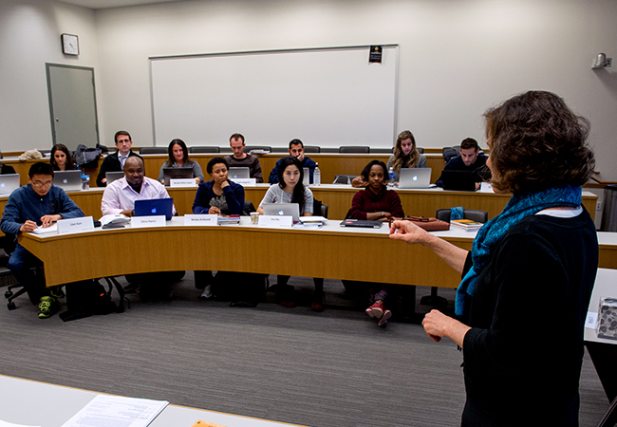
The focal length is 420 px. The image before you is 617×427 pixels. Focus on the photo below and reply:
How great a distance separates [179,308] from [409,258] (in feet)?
6.21

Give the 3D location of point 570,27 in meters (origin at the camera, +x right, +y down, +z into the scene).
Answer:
(4.00, -2.85, 6.43)

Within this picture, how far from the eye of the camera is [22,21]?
294 inches

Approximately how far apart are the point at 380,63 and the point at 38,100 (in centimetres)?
626

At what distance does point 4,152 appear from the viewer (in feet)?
24.2

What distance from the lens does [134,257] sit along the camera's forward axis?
3246mm

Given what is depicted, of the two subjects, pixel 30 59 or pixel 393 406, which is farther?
pixel 30 59

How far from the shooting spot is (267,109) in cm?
792

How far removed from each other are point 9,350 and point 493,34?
736 centimetres

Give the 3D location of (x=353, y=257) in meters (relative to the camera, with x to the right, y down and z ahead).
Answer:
(0.32, 0.31, 2.99)

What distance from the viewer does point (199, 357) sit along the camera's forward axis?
2.66 metres

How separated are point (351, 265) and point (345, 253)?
0.31ft

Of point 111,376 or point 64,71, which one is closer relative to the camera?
point 111,376

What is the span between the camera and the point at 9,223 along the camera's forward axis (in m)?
3.20

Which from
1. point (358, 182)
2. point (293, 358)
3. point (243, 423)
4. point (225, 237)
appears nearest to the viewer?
point (243, 423)

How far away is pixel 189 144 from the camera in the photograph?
28.0ft

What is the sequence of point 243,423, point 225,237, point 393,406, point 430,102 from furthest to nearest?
point 430,102, point 225,237, point 393,406, point 243,423

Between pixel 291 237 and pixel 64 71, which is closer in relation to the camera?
pixel 291 237

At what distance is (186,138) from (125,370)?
6571 millimetres

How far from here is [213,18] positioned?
25.9 ft

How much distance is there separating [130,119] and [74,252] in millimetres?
6482

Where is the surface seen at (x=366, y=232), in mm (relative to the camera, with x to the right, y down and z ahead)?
(409, 136, 2949)

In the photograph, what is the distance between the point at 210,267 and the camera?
3.29 m
